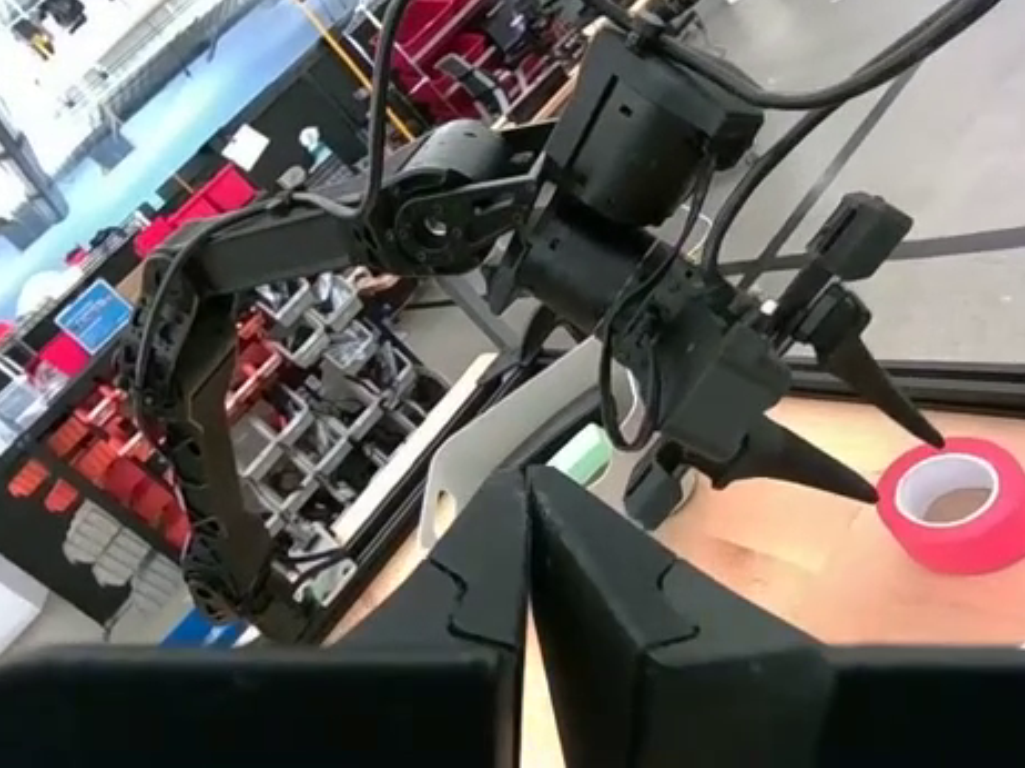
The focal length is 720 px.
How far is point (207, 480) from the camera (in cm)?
55.9
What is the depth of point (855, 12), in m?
3.261
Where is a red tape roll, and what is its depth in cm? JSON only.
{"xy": [963, 511], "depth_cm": 32.4}
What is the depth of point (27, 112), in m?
4.010
